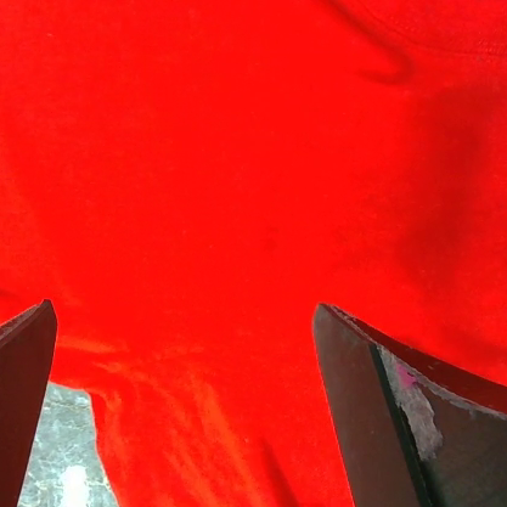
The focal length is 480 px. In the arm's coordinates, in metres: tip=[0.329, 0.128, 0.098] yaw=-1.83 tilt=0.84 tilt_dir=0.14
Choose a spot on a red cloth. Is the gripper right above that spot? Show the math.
Red cloth: pixel (187, 150)
Spot straight below the gripper: (251, 277)
Error right in the image ≈ -0.030 m
Error up in the image ≈ 0.059 m
Image right, in the arm's axes = (cos(yaw), sin(yaw)) = (cos(-1.83), sin(-1.83)) = (-0.256, -0.967)
Image up, in the arm's axes = (-sin(yaw), cos(yaw)) = (0.967, -0.256)
Move = error right · image right + error up · image up = -0.030 · (-0.256, -0.967) + 0.059 · (0.967, -0.256) = (0.065, 0.014) m
Goal = tip + move = (0.329, 0.128) + (0.065, 0.014) = (0.394, 0.142) m
Length of the move = √(0.065² + 0.014²) = 0.066 m
Lined up (within 0.02 m)? 0.066 ≥ 0.02, so no
